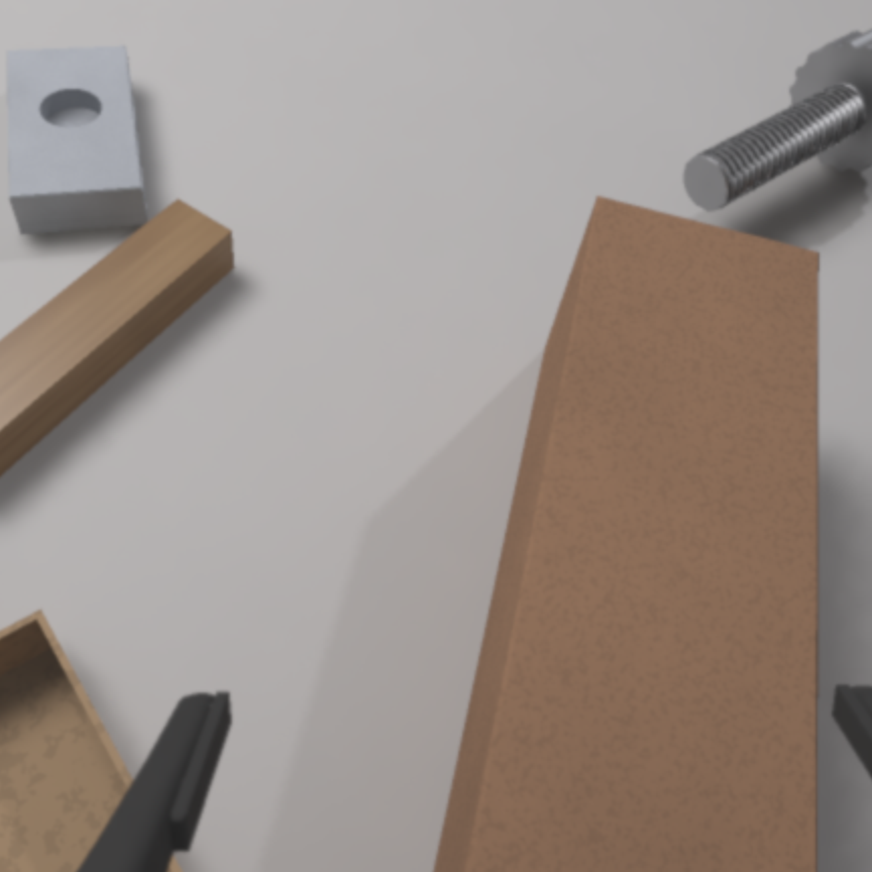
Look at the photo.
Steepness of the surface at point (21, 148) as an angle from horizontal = 1°
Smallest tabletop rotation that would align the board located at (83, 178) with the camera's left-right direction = 76°
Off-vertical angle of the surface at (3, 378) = 90°
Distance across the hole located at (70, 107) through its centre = 19 mm
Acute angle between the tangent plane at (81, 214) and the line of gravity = 0°
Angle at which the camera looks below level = 57°
